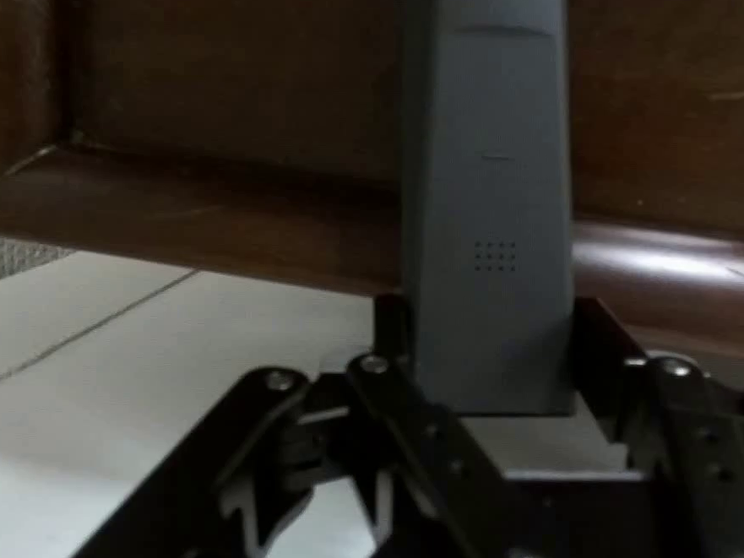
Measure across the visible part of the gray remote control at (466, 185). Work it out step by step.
Real size ≈ 4.4 cm
Edge pixels: (402, 185), (570, 185)
Size in pixels = 570 - 402 = 168 px
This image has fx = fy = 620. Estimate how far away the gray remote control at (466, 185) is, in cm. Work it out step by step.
Depth = focal length × real size / size in pixels = 620 × 4.4 / 168 = 16.2 cm
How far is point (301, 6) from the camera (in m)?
0.212
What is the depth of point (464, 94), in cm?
16.1
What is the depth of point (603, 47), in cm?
19.9
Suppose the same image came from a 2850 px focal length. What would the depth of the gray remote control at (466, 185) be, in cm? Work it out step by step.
Depth = focal length × real size / size in pixels = 2850 × 4.4 / 168 = 74.6 cm
